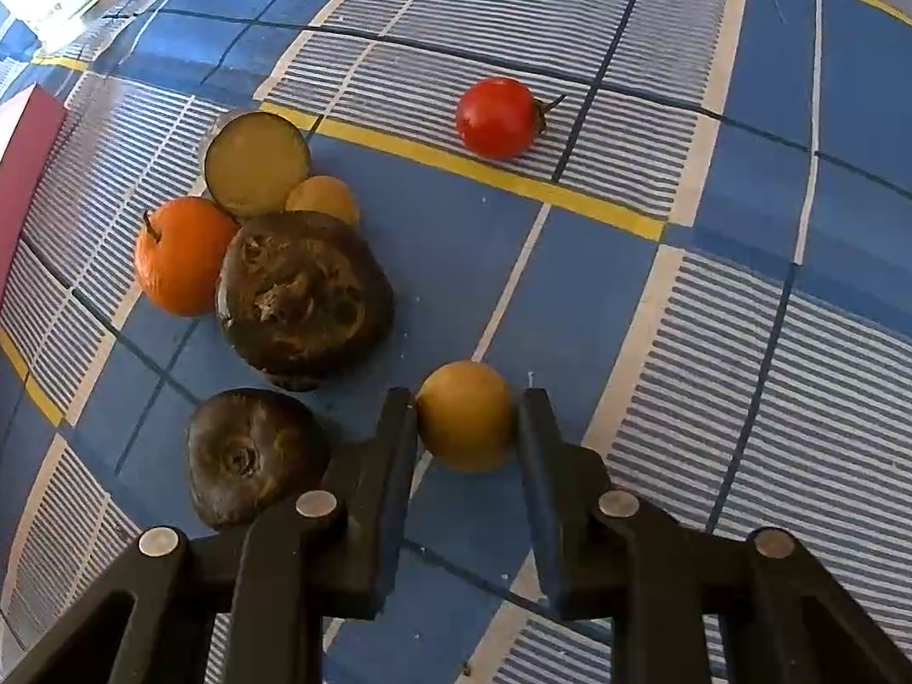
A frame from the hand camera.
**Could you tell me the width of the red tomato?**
I'd put it at 2.7 cm.

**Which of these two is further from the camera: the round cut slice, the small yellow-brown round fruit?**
That's the round cut slice.

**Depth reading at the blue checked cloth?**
I'd say 13.2 cm.

